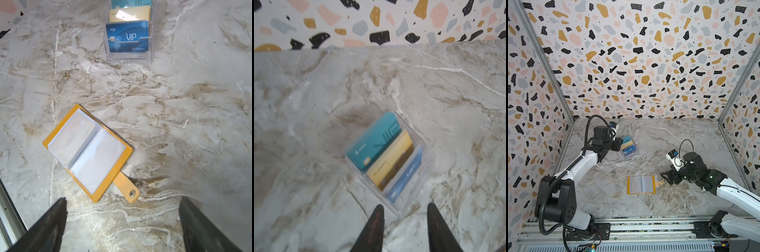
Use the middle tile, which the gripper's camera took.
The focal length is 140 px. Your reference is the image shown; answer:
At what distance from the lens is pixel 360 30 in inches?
14.91

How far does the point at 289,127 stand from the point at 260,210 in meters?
0.12

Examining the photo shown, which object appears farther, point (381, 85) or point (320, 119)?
point (381, 85)

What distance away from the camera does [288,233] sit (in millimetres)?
216

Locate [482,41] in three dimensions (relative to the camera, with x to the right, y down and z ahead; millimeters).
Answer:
(356, -277, 454)

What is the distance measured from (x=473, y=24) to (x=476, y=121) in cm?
33.0

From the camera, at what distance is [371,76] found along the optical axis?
346mm

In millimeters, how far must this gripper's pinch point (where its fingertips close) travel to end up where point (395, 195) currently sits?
131

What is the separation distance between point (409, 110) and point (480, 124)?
179 mm

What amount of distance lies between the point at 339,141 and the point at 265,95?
0.16 m

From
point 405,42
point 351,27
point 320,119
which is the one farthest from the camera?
point 405,42

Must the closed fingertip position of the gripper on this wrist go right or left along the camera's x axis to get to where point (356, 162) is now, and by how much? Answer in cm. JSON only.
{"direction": "left", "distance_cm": 4.6}

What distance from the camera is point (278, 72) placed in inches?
13.04

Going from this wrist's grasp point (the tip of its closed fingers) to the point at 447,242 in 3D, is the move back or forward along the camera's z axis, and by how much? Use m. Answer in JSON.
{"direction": "back", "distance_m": 0.033}

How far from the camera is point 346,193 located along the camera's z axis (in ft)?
0.78

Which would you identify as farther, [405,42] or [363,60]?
[405,42]

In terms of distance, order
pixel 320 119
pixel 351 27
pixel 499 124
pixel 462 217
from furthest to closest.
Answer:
1. pixel 351 27
2. pixel 499 124
3. pixel 320 119
4. pixel 462 217

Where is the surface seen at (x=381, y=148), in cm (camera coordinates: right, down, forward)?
(0.4, 3.2, 21.7)

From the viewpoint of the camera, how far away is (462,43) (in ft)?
1.43

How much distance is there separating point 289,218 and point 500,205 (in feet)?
1.18

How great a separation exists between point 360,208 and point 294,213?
91 mm

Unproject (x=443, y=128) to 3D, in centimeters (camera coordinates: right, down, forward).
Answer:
(14.2, 0.6, 29.8)

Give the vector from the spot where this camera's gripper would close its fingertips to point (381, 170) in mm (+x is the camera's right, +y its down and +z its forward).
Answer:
(-13, 4, 111)

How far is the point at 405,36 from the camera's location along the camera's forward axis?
0.42 meters

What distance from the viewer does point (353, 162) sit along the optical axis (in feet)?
0.65

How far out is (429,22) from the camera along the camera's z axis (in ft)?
1.31

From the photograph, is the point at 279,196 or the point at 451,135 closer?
the point at 279,196
